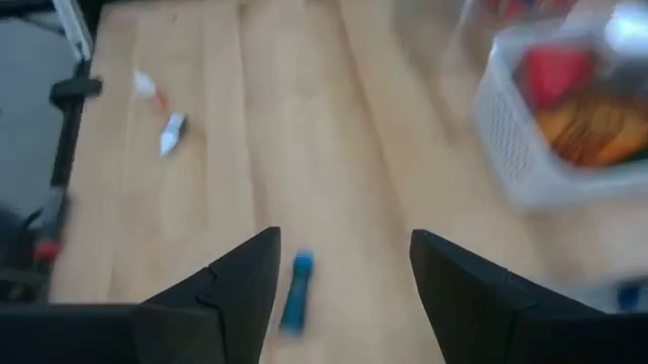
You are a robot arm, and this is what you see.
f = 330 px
> How far back from the spot at pixel [404, 299] is the spot at pixel [56, 165] along the optical axis? Roughly is fine. Reply in plain English.
The spot at pixel [56, 165] is farther by 77 millimeters.
> Has the spot at pixel [151, 170] got more than 100 millimeters of space between it and the camera? Return a boolean.
true
> From this vantage point, how far off is the spot at pixel [233, 64]? Roughly is fine. Reply in plain English.
412 millimeters.
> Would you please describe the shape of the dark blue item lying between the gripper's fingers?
It is long, narrow and roughly cylindrical.
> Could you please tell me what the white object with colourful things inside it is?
A white plastic basket.
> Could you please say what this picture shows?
It is a blurry view past two black gripper fingers of a light wooden surface with a few small items scattered on it and a filled white container on the right.
> Need depth of the spot at [295, 291] from the camera. Roughly is fine. Reply in plain English.
274 millimeters.
